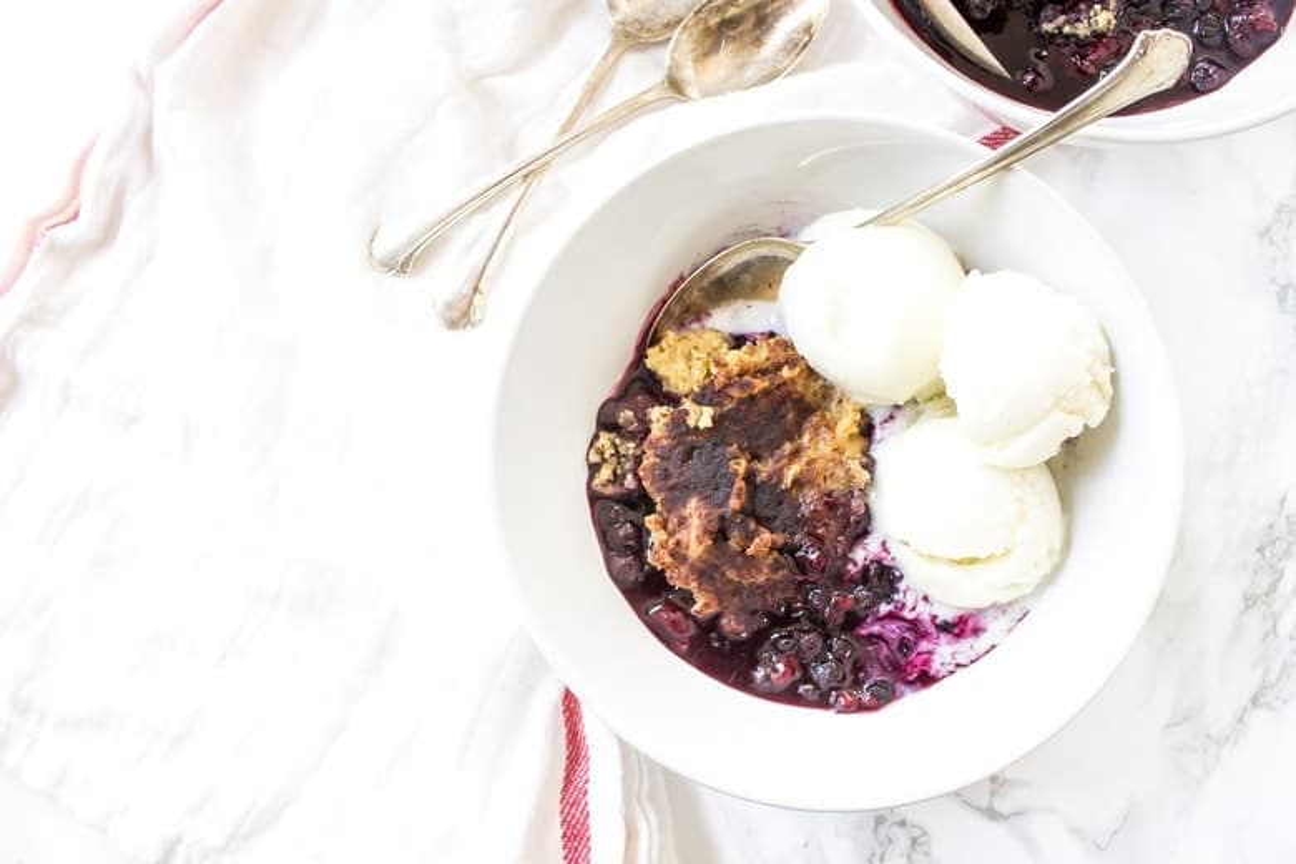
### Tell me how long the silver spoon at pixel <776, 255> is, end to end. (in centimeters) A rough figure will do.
18

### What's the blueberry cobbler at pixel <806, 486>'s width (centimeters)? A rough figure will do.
14

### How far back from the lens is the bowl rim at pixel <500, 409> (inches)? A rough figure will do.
24

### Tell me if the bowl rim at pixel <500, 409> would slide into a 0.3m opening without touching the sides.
Yep

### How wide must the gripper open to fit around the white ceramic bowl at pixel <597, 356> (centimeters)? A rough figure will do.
22

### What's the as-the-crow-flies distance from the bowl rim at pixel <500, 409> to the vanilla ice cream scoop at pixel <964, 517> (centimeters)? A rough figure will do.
15

